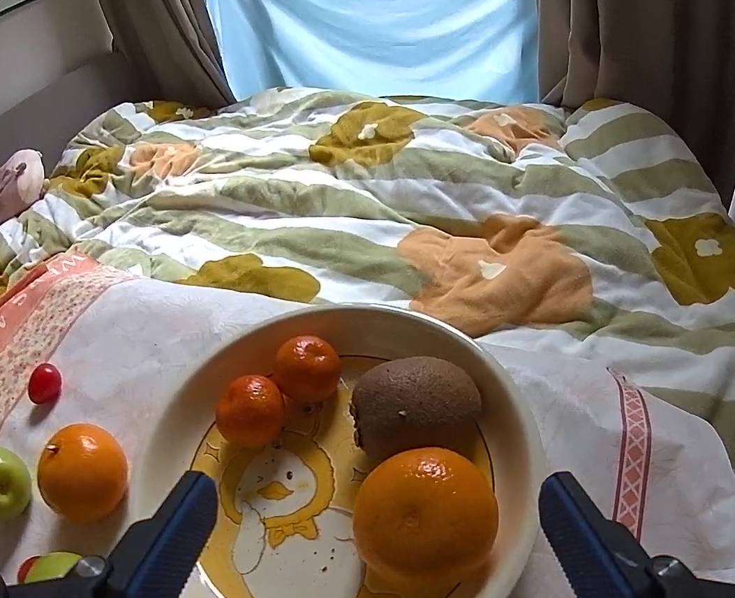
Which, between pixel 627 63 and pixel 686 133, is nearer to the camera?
pixel 627 63

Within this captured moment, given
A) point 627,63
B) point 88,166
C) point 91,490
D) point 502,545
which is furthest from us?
point 88,166

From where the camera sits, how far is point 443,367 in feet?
0.643

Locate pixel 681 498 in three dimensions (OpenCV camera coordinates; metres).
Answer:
(0.159, 0.094, 0.155)

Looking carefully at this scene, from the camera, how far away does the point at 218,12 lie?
128.4cm

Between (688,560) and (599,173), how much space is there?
792 mm

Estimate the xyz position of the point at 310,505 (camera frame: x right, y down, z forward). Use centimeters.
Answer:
(-2.8, 10.0, 19.1)

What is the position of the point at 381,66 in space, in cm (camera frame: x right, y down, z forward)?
(4.2, -78.9, 129.1)

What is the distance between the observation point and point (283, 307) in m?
0.329

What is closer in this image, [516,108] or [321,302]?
[321,302]

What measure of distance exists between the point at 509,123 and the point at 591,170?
0.749 feet

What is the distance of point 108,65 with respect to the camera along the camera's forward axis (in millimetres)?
1270

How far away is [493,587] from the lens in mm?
128

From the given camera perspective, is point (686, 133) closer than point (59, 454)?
No

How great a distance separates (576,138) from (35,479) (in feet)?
3.517

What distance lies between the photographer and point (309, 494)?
0.196 m

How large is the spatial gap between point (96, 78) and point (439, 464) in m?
1.770

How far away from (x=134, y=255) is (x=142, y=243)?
0.135 ft

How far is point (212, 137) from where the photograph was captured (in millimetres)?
1083

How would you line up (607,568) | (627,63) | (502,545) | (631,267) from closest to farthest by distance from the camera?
1. (607,568)
2. (502,545)
3. (631,267)
4. (627,63)

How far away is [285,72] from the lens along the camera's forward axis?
141.8 cm

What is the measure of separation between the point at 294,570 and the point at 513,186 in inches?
25.75

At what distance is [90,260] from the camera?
477 millimetres
